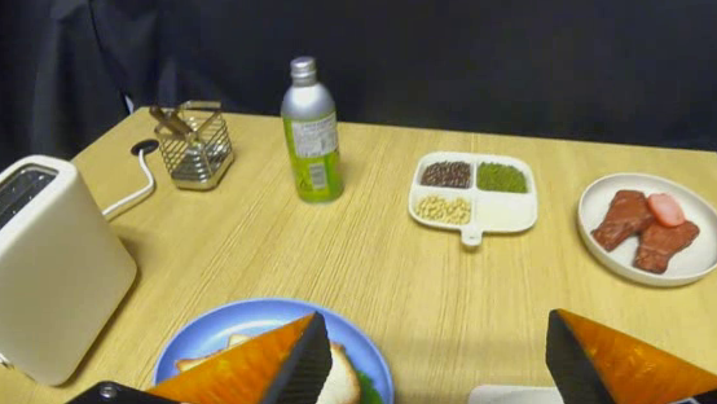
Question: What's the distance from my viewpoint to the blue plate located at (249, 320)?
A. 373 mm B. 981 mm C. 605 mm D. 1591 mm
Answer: A. 373 mm

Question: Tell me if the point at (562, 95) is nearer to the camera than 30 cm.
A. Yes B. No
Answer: B. No

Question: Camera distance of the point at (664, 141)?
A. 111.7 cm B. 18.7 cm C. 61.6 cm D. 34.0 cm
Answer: C. 61.6 cm

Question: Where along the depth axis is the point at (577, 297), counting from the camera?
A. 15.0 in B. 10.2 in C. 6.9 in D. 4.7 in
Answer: A. 15.0 in

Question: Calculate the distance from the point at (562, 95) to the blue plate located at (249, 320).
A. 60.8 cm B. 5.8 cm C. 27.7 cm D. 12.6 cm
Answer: A. 60.8 cm

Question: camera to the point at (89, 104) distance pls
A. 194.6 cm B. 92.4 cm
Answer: B. 92.4 cm

